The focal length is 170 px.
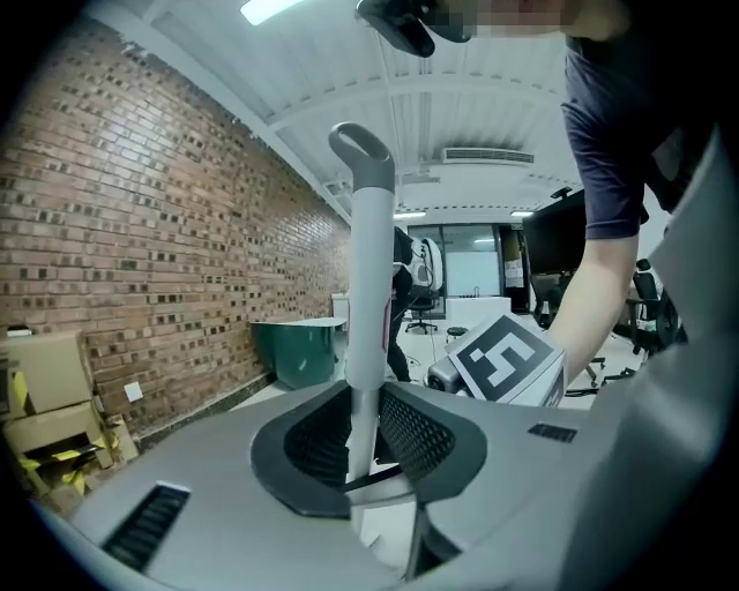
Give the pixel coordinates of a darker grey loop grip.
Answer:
[361,149]

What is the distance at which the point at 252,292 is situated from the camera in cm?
133.3

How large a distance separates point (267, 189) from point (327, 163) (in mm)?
1332

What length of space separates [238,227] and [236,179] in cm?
41.5

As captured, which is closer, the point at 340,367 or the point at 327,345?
the point at 327,345

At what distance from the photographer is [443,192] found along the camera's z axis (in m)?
3.250

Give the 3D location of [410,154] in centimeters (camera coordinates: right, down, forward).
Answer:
(71.2, -201.9, 216.7)

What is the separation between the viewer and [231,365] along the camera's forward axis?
106.5cm

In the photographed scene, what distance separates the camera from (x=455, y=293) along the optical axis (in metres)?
4.369

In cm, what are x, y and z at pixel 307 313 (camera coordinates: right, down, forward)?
(-70.6, 30.9, 216.9)

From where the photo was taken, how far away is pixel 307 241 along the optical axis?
222.0 cm

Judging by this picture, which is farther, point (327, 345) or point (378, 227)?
point (327, 345)

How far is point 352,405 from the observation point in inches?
3.77

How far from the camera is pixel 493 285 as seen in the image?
13.804 ft

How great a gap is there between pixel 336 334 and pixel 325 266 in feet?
4.973

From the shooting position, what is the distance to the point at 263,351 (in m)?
1.181

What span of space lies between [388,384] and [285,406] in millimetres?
58

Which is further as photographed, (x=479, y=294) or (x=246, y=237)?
(x=479, y=294)
